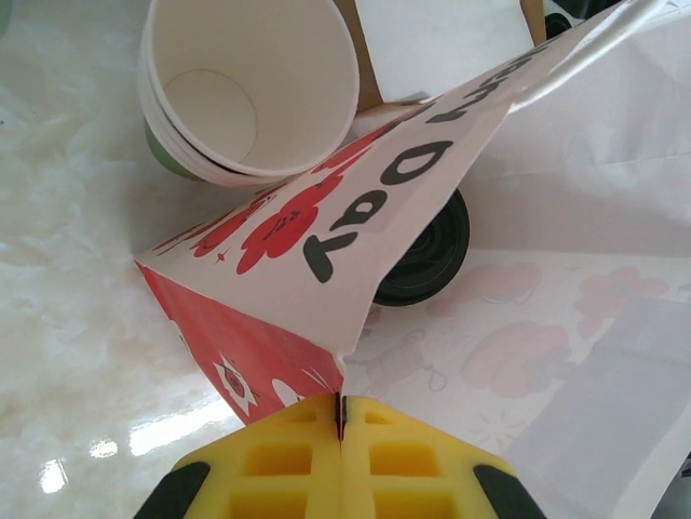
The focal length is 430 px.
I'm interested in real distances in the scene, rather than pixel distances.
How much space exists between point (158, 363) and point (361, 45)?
0.903 feet

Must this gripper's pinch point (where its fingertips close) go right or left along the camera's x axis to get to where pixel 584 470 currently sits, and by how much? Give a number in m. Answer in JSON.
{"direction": "right", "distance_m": 0.096}

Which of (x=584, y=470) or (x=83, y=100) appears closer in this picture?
(x=584, y=470)

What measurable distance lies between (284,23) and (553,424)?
0.22 metres

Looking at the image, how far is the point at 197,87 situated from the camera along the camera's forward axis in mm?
297

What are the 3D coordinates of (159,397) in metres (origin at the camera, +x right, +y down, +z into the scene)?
(-0.130, 0.098, 0.307)

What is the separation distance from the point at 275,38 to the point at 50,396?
0.859ft

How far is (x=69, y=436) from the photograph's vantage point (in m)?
0.28

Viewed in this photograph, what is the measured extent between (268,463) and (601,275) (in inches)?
9.32

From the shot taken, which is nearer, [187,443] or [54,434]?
[54,434]

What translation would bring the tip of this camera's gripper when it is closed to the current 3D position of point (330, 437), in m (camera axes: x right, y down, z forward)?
(-0.002, -0.005, -0.022)

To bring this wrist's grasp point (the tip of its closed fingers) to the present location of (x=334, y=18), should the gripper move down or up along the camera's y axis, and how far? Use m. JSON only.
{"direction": "up", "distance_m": 0.141}

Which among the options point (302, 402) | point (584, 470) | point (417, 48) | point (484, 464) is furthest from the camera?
point (417, 48)

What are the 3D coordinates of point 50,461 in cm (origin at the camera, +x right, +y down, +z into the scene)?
(-19.0, 13.0, 27.7)

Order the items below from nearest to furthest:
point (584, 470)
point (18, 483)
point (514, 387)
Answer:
point (584, 470) < point (514, 387) < point (18, 483)

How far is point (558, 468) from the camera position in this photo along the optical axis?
0.17m

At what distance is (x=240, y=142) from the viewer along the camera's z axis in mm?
311

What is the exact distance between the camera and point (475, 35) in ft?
1.26

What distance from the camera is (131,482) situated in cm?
30.2

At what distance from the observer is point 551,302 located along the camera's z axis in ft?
0.81

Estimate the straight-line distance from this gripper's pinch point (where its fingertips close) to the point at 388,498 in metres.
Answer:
0.04

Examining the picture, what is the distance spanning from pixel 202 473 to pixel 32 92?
0.960 feet

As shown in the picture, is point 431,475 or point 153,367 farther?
point 153,367

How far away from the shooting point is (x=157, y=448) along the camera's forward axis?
30.9 centimetres

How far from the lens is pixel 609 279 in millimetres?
239

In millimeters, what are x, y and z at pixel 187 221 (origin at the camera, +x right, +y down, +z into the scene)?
(-110, -30, 309)

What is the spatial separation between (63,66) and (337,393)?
0.29 metres
